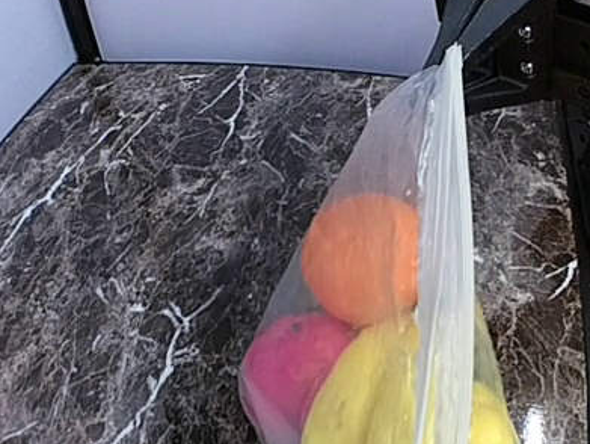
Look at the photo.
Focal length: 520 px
depth to the point at (49, 225): 0.511m.
farther from lens, the point at (560, 49) or the point at (113, 33): The point at (113, 33).
the point at (3, 195) camera depth: 0.555m.
more distant: the point at (65, 280) or the point at (313, 163): The point at (313, 163).
true distance the point at (49, 225) to the point at (560, 49): 0.494m.
the point at (338, 263) z distance from camera: 0.262m.
Euclidean the point at (65, 280)–the point at (313, 163): 0.274m.
